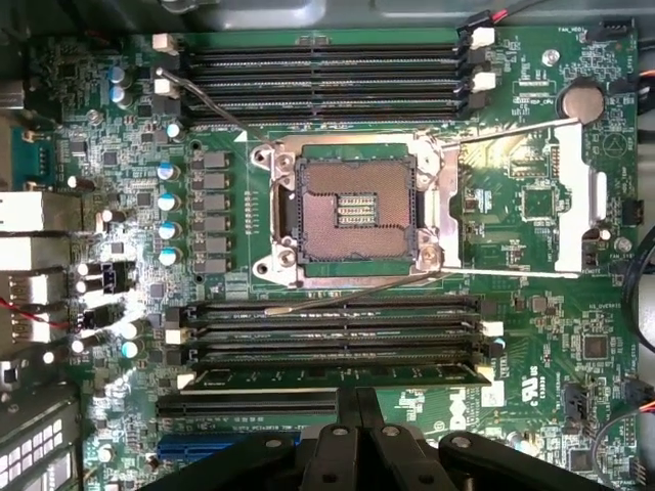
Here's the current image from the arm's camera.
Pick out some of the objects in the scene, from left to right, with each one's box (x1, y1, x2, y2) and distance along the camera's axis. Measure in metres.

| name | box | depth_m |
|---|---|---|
| green computer motherboard | [13, 27, 638, 491] | 0.201 |
| silver capacitor | [110, 86, 134, 109] | 0.193 |
| black PCI slot | [156, 391, 336, 418] | 0.198 |
| blue PCI slot | [157, 433, 300, 462] | 0.195 |
| black memory slot | [186, 44, 455, 64] | 0.196 |
| black memory slot | [192, 296, 481, 316] | 0.195 |
| black memory slot | [194, 347, 482, 369] | 0.202 |
| black cable | [592, 408, 641, 489] | 0.204 |
| black cable | [638, 130, 655, 144] | 0.206 |

